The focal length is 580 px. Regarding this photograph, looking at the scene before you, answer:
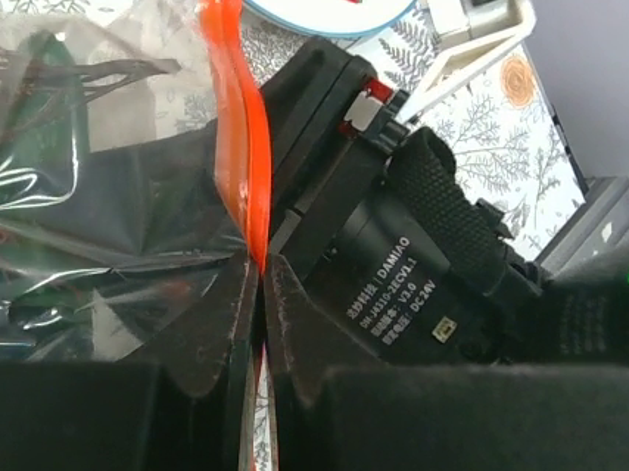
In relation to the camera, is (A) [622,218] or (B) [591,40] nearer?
(B) [591,40]

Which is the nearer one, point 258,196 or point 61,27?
point 258,196

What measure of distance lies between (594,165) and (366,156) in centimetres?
44.6

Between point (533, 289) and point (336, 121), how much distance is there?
0.073m

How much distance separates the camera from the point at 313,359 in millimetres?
81

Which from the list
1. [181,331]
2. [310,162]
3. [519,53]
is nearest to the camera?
[181,331]

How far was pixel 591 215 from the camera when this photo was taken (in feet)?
1.673

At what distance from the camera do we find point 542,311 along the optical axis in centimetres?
15.8

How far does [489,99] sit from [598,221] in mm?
164

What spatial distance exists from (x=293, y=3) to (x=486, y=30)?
0.591 feet

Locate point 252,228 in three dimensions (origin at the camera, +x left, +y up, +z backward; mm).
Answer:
(15, 2, -135)

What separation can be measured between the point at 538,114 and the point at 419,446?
1.577ft

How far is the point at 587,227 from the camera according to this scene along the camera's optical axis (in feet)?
1.656

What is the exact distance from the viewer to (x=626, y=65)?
46.1 centimetres

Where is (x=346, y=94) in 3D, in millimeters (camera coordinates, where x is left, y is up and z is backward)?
(-8, 37, -150)

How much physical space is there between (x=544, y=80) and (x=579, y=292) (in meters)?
0.422

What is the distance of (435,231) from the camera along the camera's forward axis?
0.171m

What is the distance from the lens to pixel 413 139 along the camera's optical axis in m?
0.166

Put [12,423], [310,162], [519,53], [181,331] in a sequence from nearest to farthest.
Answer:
[12,423]
[181,331]
[310,162]
[519,53]

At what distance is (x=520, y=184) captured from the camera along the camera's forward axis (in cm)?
45.4

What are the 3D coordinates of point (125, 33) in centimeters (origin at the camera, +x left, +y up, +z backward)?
(9.1, 9.8, -26.6)

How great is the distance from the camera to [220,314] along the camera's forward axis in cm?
10.0
